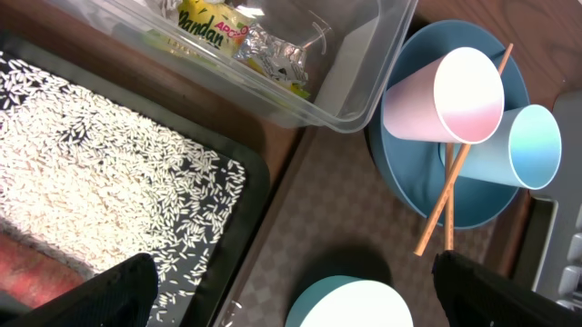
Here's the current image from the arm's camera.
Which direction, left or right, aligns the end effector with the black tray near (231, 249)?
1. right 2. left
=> 2
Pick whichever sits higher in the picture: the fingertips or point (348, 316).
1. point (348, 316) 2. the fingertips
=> 2
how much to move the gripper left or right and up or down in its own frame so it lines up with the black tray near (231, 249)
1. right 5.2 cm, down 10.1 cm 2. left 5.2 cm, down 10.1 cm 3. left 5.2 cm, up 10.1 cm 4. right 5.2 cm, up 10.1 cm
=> 2
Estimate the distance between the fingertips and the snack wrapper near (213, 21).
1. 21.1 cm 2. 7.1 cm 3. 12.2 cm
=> 1
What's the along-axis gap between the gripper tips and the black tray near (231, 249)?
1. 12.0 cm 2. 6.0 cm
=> 1
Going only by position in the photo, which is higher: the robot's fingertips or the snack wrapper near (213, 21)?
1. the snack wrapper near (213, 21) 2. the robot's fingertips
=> 1
